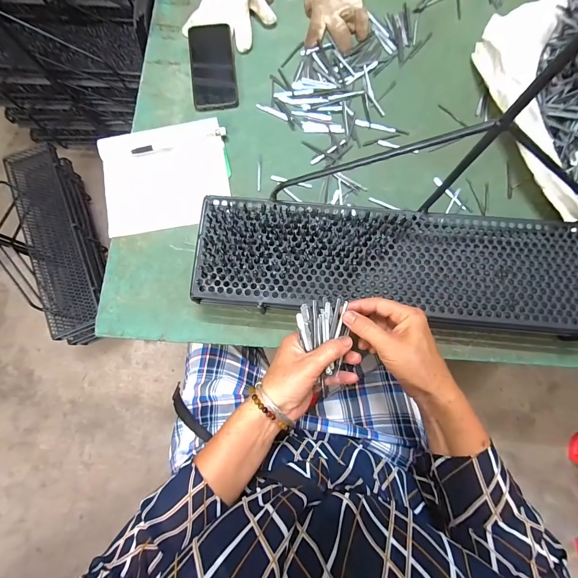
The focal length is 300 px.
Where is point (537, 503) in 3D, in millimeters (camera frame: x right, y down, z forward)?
(800, 690, 966)

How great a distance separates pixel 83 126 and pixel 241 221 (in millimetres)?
1070

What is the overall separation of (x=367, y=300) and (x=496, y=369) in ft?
3.149

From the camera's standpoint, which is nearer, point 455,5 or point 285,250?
point 285,250

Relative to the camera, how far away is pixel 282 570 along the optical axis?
209mm

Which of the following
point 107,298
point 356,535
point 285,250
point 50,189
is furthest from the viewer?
point 50,189

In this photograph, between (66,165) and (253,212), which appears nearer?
(253,212)

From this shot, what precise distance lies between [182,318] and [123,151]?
287 mm

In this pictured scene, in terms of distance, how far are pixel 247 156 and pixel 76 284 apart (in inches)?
29.03

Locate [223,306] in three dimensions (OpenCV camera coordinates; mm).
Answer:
(-98, 26, 448)

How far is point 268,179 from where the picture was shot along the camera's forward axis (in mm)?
494

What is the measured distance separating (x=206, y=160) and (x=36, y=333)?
3.549 ft

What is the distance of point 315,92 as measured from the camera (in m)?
0.522

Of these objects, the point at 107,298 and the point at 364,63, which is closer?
the point at 107,298

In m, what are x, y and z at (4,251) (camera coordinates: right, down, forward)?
(-0.786, -0.103, 0.831)

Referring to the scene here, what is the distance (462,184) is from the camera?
0.496 metres

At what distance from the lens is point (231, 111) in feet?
1.703

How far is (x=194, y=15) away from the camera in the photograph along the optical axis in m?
0.553

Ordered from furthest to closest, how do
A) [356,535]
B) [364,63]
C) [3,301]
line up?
1. [3,301]
2. [364,63]
3. [356,535]

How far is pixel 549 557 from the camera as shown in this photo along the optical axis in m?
0.266

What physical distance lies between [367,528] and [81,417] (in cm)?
111.4

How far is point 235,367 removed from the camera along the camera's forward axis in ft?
1.625

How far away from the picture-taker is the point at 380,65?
21.06 inches
